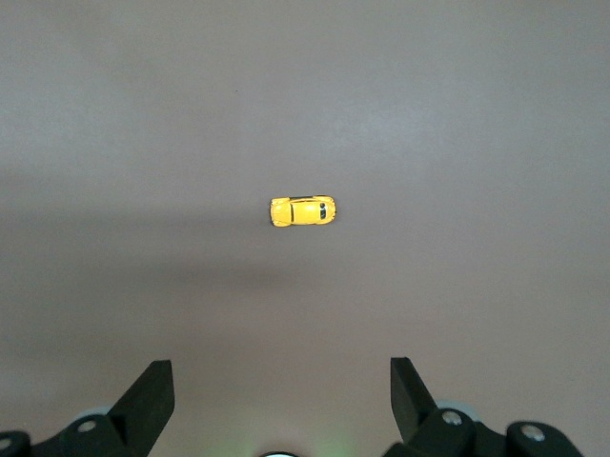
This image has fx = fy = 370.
- Fingertips to the yellow beetle car, what's the distance?
- 43.2 cm
